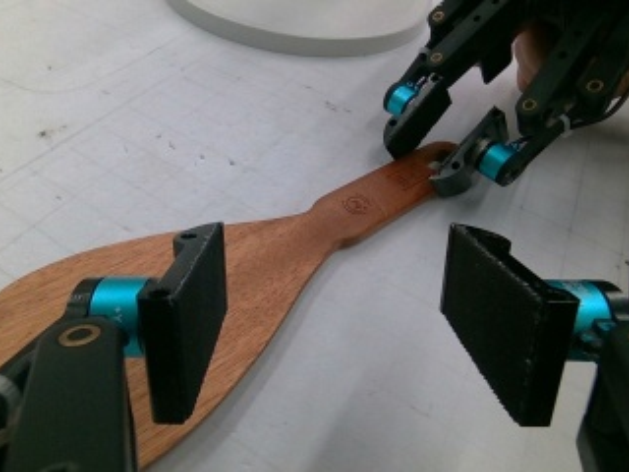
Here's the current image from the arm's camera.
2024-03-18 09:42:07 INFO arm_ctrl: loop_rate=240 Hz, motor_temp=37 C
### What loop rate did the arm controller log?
The arm controller logged a loop rate of 240 Hz.

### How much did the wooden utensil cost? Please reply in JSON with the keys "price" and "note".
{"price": null, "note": "The photo doesn't show what it cost."}

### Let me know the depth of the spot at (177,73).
Approx. 0.24 metres

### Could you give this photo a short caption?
Robot grippers and a wooden paddle

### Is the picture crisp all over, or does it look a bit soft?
A bit soft and grainy

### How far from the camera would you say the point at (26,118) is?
Approx. 0.20 metres

